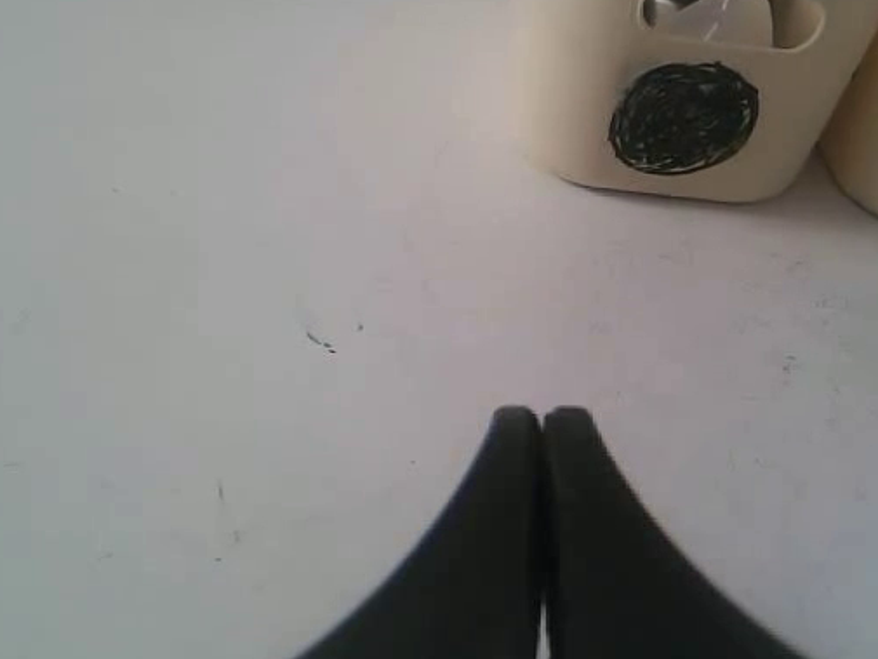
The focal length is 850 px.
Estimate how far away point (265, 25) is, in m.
0.504
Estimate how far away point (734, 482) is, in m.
0.294
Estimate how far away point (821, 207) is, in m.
0.453
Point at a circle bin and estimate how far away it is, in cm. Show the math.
Pixel: (576, 56)
Opposite edges: (518, 33), (875, 33)
Apparent size = 875 - 518 = 357 px
Real size: about 15.5 cm
Depth = focal length * real size / apparent size = 850 * 15.5 / 357 = 36.9 cm
